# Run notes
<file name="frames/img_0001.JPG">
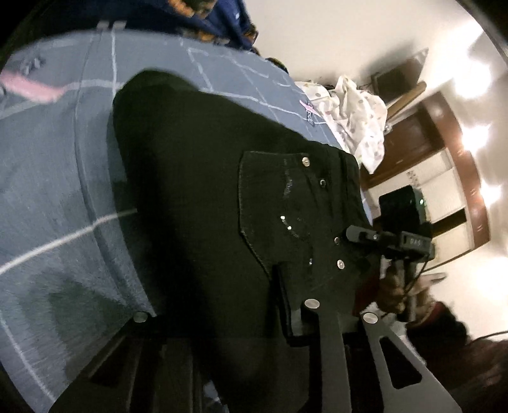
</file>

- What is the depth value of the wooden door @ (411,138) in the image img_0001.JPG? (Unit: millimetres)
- 2773 mm
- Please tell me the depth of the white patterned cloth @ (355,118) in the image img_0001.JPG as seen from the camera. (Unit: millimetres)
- 843 mm
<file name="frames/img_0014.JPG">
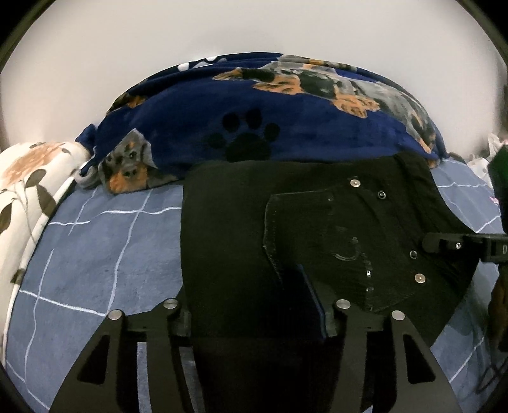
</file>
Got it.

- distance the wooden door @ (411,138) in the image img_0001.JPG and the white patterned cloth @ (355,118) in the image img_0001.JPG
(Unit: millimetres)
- 3430 mm
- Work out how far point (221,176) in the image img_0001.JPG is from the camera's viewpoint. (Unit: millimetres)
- 120 mm
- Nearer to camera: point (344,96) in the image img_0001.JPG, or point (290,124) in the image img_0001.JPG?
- point (290,124) in the image img_0001.JPG
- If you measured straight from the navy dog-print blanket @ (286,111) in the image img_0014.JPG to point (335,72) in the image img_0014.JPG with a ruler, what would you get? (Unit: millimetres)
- 197 mm
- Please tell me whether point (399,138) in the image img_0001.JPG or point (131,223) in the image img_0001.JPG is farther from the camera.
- point (399,138) in the image img_0001.JPG
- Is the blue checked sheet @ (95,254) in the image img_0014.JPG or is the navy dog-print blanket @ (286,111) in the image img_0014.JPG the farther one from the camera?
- the navy dog-print blanket
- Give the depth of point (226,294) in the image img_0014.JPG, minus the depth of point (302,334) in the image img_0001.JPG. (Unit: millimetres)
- 38 mm
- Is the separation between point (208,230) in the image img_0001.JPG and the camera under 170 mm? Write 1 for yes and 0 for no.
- 1
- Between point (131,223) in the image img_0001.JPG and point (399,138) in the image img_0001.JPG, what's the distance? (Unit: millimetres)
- 4488 mm
